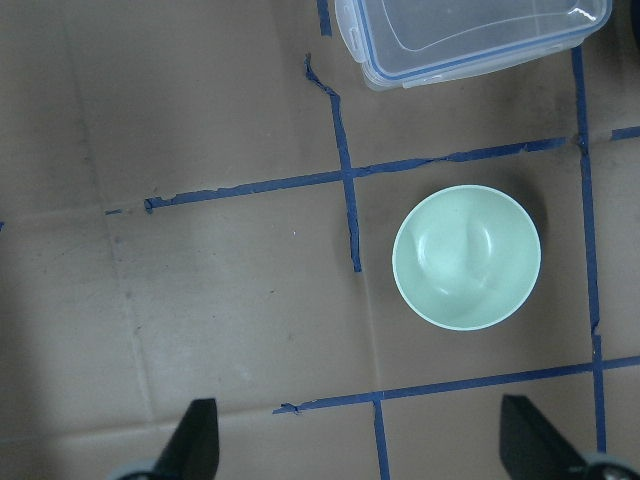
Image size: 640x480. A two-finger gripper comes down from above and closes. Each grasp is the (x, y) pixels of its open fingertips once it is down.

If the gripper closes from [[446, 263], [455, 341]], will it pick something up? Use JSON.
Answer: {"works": true}

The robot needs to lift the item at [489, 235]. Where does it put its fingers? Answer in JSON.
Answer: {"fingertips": [[414, 319], [445, 271]]}

